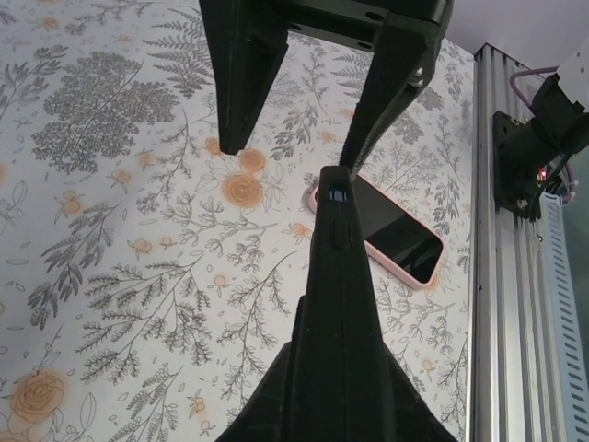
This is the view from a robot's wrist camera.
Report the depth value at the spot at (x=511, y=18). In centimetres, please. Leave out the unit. 69.7
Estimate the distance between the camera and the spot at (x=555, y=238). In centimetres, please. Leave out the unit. 51.3
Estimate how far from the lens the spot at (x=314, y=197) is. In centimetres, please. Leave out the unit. 40.6
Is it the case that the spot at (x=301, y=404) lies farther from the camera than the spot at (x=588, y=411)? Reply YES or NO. NO
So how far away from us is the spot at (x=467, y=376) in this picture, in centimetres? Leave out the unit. 36.8
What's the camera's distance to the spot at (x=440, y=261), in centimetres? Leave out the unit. 41.3
